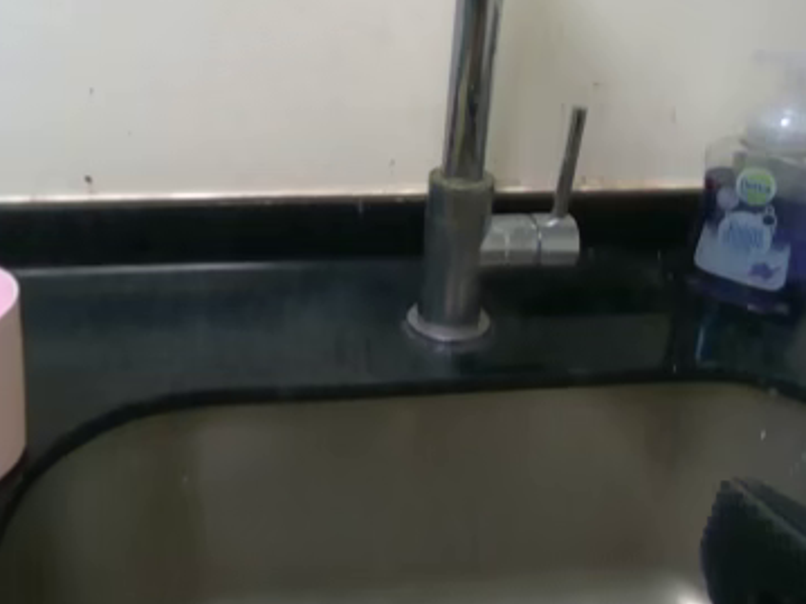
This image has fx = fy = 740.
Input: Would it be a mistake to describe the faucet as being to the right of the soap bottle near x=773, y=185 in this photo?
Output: yes
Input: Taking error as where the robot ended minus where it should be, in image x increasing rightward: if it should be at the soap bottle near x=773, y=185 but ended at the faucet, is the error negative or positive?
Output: negative
